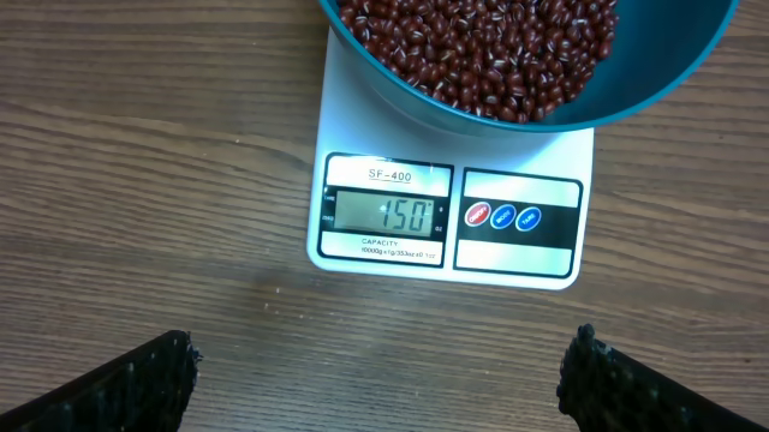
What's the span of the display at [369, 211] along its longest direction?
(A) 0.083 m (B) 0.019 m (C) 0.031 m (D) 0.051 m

(D)

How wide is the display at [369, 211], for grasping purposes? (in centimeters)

2.0 cm

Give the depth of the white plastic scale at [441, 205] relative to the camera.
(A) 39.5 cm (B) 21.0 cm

(B)

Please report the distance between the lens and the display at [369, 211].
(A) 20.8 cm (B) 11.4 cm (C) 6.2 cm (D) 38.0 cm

(A)

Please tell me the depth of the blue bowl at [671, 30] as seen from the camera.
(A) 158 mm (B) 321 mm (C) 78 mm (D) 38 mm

(A)

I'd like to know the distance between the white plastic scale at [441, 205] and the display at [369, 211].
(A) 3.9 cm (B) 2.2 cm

(A)

